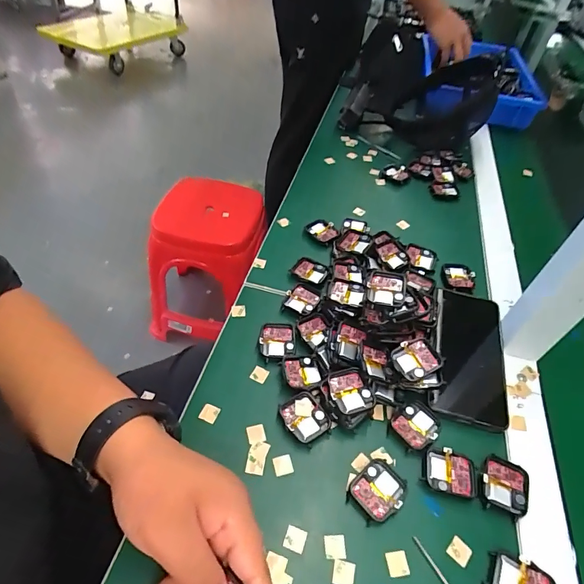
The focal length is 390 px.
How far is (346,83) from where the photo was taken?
917mm

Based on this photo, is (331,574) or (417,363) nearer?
(331,574)

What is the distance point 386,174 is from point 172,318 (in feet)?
2.49

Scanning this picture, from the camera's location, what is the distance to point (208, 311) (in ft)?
4.74

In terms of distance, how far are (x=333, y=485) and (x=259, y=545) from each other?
3.91 inches

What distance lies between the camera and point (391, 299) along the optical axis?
388mm

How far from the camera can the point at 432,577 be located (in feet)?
0.96

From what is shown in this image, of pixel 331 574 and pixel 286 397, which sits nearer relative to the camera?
pixel 331 574

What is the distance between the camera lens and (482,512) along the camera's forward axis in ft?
1.06

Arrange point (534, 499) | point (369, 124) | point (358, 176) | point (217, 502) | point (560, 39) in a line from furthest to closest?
1. point (560, 39)
2. point (369, 124)
3. point (358, 176)
4. point (534, 499)
5. point (217, 502)

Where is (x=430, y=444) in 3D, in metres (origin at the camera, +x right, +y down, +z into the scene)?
(0.125, 0.137, 0.352)

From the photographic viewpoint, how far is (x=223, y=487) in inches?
10.23

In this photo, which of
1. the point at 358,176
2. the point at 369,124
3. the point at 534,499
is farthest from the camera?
the point at 369,124

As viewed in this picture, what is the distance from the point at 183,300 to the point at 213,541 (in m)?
1.28

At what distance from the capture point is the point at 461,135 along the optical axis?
0.72m

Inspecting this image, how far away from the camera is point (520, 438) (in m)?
0.37

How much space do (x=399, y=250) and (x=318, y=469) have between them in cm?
29.3

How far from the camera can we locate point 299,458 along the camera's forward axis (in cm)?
34.4

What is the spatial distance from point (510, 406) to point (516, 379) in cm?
3.4

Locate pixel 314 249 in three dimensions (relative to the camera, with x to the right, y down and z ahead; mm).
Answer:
(30, -57, 524)

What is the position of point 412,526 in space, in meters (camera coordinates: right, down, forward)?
(0.096, 0.187, 0.312)

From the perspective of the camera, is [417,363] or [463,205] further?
[463,205]

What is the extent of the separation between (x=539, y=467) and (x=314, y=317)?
0.837 feet
